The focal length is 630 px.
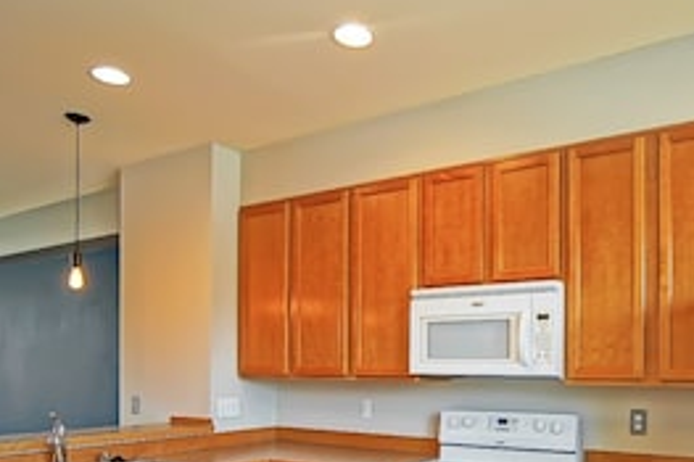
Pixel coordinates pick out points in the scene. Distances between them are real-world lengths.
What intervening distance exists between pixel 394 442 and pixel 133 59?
2.31m

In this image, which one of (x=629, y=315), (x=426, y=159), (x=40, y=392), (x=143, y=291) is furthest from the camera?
(x=40, y=392)

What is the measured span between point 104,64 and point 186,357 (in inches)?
69.0

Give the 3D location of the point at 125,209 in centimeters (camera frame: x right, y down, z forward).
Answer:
(-145, -6, 484)

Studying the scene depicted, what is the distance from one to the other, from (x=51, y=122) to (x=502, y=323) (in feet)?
9.36

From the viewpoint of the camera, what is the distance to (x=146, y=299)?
4541 millimetres

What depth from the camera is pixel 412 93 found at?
3.50 m

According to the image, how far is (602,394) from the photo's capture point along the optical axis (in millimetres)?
2785

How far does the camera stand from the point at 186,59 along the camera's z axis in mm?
3282

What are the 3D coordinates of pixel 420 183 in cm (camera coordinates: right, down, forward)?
(42, -21, 343)

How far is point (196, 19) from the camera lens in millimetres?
2940

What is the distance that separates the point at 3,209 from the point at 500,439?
5.11 metres

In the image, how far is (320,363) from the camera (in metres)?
3.70

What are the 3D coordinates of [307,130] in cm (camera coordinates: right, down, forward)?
(-18, -54, 408)

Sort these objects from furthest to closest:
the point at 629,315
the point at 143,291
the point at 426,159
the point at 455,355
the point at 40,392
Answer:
1. the point at 40,392
2. the point at 143,291
3. the point at 426,159
4. the point at 455,355
5. the point at 629,315

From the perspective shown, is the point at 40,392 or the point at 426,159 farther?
the point at 40,392

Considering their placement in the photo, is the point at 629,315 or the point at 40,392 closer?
the point at 629,315

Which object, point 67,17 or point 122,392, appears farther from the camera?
point 122,392

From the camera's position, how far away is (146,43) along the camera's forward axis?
3162 millimetres

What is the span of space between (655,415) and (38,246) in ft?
17.8

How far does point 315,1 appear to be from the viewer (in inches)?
108

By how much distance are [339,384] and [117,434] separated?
4.11 feet

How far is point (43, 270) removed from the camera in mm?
7028
